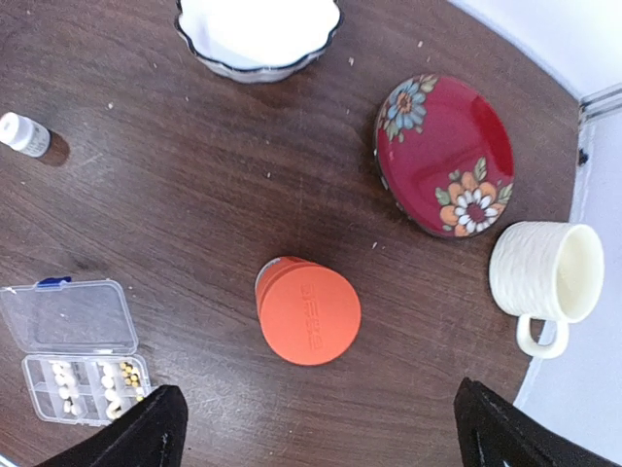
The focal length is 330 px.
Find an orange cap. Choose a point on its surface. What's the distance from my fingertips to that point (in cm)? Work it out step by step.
Where the fingertips would meet: pixel (321, 407), depth ≈ 9.2 cm
Orange cap: pixel (307, 305), depth ≈ 16.0 cm
Forward = object depth - fingertip depth = 16.0 - 9.2 = 6.8 cm
Right of the fingertips ≈ -0.6 cm
Down from the fingertips ≈ -1.8 cm
Distance = sqrt(forward^2 + right^2 + down^2) = sqrt(6.8^2 + (-0.6)^2 + (-1.8)^2) = 7.1 cm
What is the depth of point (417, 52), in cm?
29.7
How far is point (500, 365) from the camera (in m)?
0.306
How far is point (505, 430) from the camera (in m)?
0.064
